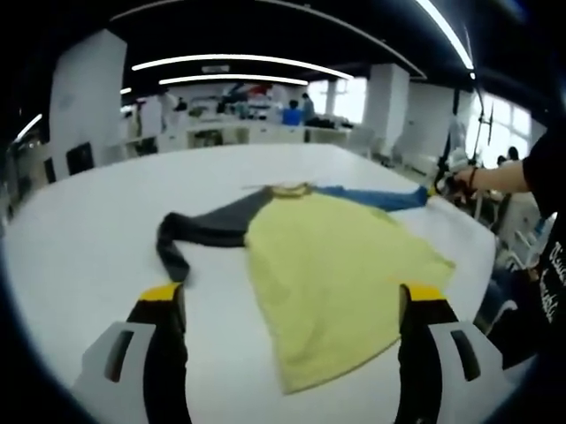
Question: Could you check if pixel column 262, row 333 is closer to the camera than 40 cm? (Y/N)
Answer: Y

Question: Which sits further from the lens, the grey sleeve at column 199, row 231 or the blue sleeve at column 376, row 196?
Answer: the blue sleeve

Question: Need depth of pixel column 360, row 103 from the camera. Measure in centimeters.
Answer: 450.3 cm

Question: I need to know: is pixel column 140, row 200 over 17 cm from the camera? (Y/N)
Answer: Y

